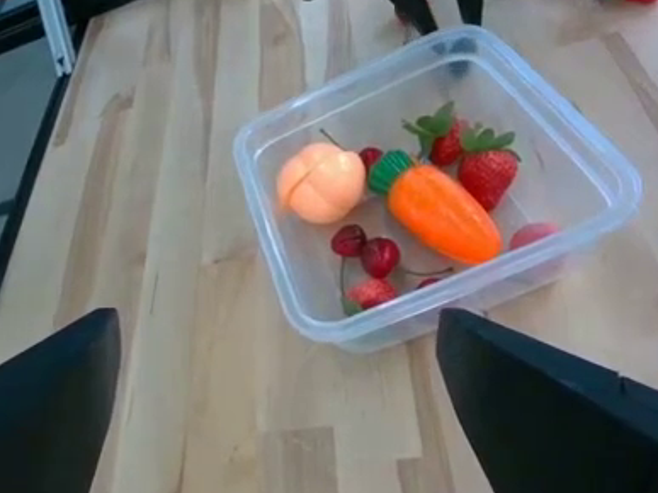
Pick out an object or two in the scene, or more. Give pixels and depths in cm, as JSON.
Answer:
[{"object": "orange carrot", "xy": [442, 213], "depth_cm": 31.3}, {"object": "round peach-orange fruit", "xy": [320, 184], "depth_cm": 33.8}, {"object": "wooden table", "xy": [209, 442], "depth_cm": 30.6}]

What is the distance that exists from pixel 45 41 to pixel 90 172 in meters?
0.334

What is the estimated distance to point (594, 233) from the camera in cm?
25.1

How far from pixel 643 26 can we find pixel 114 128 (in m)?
0.429

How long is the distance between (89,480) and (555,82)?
1.290 ft

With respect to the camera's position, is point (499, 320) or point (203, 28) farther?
point (203, 28)

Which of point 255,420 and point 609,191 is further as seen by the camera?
point 255,420

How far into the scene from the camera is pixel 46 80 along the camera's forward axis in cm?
69.5

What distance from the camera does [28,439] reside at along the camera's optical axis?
62 mm

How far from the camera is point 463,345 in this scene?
102 mm

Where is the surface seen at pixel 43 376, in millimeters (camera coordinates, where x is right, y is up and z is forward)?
(-38, -18, 70)

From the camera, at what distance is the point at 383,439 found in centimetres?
28.6

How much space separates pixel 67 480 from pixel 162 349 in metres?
0.286

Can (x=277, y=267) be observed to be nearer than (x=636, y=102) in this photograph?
Yes

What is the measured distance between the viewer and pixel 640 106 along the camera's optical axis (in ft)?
1.203

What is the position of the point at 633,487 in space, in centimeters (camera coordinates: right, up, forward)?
(3.4, -2.7, 6.9)

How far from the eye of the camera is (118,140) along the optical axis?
0.494 meters

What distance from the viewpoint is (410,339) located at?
31.1cm
